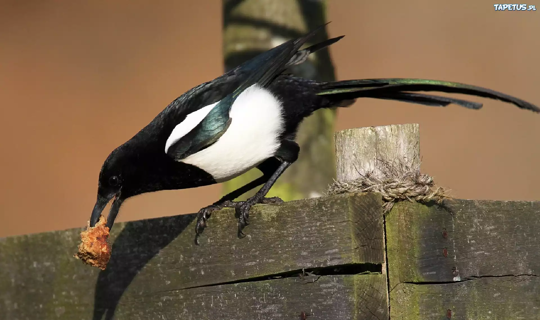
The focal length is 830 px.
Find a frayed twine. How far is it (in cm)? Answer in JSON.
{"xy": [394, 184], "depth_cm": 69.9}
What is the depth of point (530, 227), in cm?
74.4
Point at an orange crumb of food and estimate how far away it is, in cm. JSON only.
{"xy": [95, 245], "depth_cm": 80.4}
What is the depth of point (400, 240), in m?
0.69
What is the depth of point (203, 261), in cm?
76.3
